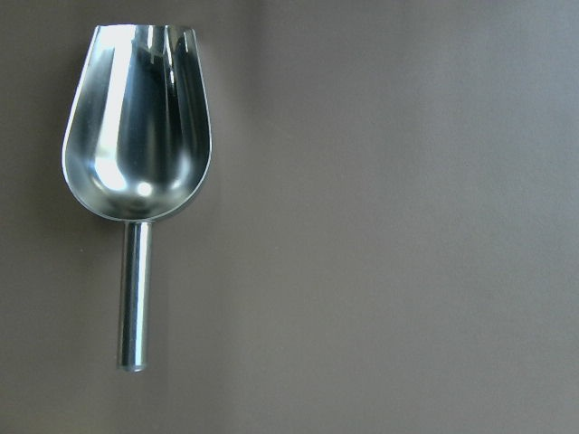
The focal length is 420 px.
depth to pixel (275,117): 0.306 m.
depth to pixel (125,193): 0.270 m.
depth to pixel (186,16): 0.303 m.
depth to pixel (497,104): 0.305 m.
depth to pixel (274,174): 0.308 m.
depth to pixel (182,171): 0.276 m.
